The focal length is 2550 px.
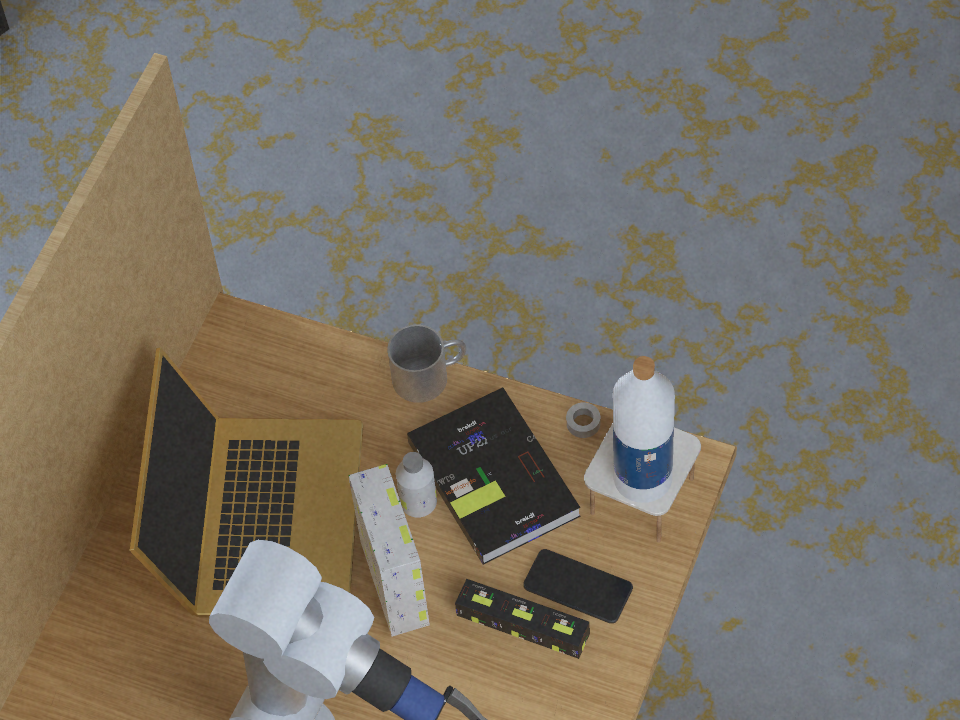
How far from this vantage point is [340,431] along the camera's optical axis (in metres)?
3.982

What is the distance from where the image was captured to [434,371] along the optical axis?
3.960m

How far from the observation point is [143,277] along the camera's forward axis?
3818 millimetres

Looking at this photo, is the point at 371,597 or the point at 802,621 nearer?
the point at 371,597

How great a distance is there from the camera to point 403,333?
399.5 centimetres

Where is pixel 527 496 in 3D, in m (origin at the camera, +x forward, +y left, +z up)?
(3.884, -0.072, -0.208)

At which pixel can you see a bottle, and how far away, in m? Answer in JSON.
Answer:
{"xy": [643, 432], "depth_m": 3.609}

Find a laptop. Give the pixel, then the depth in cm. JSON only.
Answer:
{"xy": [238, 491], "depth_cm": 393.3}

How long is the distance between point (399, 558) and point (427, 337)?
492mm

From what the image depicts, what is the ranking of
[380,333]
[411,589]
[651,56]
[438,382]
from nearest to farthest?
[411,589]
[438,382]
[380,333]
[651,56]

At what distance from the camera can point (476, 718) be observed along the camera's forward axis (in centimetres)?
340.0

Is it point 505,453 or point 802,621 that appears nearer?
point 505,453

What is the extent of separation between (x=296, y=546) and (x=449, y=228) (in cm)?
125.8

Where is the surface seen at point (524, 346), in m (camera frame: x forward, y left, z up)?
(4.833, -0.084, 0.026)

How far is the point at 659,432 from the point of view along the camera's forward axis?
362.0cm

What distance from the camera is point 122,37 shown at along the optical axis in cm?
529.4

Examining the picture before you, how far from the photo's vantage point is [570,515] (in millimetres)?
3878

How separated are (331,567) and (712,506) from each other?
1.929 feet

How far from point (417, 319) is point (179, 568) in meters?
1.202
